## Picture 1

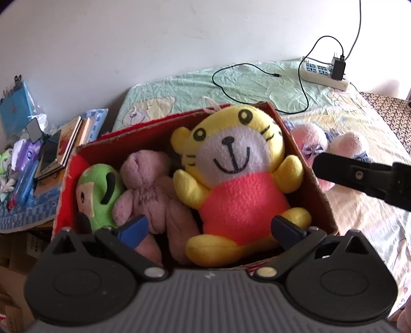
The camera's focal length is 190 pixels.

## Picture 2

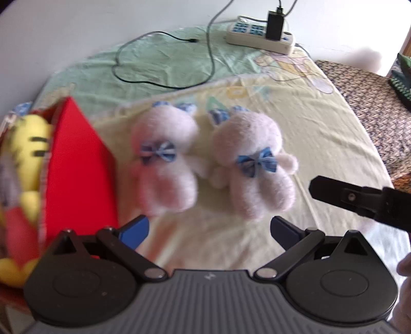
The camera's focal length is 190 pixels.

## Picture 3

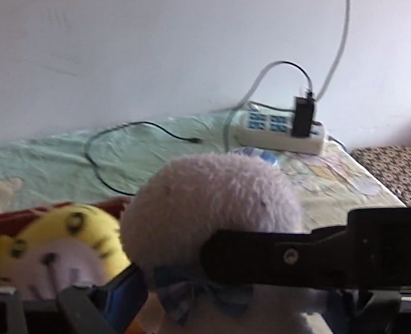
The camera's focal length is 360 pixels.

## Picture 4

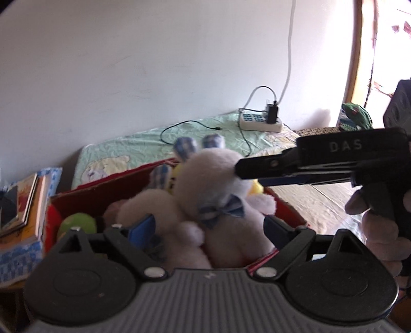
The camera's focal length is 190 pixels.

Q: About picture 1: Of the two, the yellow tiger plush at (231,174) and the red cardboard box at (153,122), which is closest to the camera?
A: the yellow tiger plush
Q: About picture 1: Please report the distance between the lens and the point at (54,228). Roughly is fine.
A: ~159 mm
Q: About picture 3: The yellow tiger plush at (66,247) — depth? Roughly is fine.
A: ~234 mm
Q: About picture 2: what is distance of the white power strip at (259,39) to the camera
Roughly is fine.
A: ~353 mm
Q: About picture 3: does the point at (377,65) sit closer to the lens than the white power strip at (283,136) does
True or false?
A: false
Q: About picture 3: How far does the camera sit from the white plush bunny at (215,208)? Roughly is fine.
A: ~121 mm
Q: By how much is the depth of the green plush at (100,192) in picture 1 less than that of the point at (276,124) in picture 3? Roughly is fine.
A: 477 mm
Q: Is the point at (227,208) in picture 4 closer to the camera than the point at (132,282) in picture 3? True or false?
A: false
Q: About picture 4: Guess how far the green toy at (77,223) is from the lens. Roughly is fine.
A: ~185 mm
